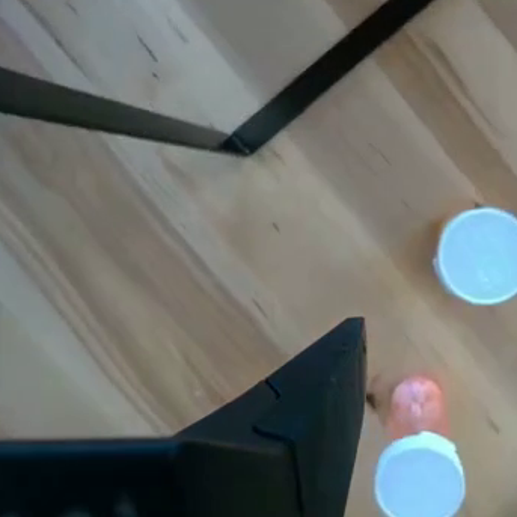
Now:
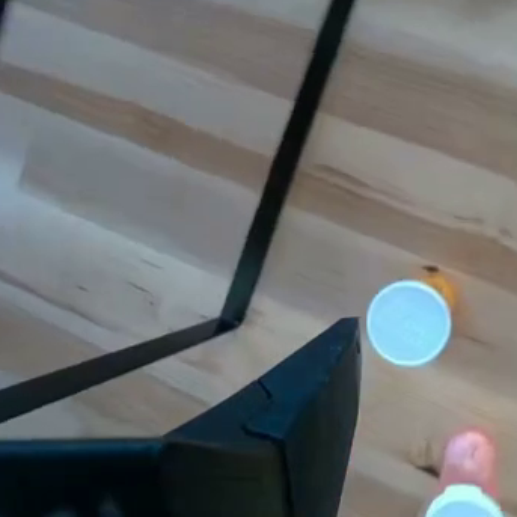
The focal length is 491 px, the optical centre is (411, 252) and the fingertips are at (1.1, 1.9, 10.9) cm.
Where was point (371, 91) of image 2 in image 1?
out of view
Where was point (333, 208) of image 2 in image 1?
[417, 92]
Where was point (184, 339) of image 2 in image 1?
[176, 133]
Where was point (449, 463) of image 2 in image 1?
[398, 405]
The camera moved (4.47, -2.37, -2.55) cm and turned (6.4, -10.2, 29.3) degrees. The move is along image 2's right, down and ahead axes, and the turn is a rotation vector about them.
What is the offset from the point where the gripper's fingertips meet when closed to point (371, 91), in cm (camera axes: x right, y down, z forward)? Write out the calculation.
In image 1: out of view, so can't triangulate
Depth by eye: about 21.5 cm
Right of the camera = (x - centre x) * depth / focal length = (371 - 411) * 21.5 / 491 = -1.8 cm
Down from the camera = (y - centre y) * depth / focal length = (91 - 252) * 21.5 / 491 = -7.0 cm
From the fingertips = (right, down, depth) - fingertips = (-1.8, -7.0, 21.5) - (1.1, 1.9, 10.9) = (-2.9, -8.9, 10.6) cm
Between the fingers? no
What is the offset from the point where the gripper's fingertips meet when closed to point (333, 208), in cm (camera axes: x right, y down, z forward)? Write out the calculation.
In image 1: (417, 92)
Lens distortion: small
With the camera's turn undone = (417, 92) rotated by (-6.4, 10.2, -29.3) degrees = (436, 143)
Parallax in x = 436 - 333 = 103 px
Pixels from centre = 436 - 411 = 25 px
Depth = (focal length * move right - pixels from centre * move ahead) / parallax = (491 * 4.47 - 25 * (-2.55)) / 103 = (2194.77 - (-63.75)) / 103 = 2258.52 / 103 = 21.9 cm
Right of the camera = (x - centre x) * depth / focal length = (333 - 411) * 21.9 / 491 = -3.5 cm
Down from the camera = (y - centre y) * depth / focal length = (208 - 252) * 21.9 / 491 = -2.0 cm
From the fingertips = (right, down, depth) - fingertips = (-3.5, -2.0, 21.9) - (1.1, 1.9, 10.9) = (-4.6, -3.9, 11.0) cm
Between the fingers? no
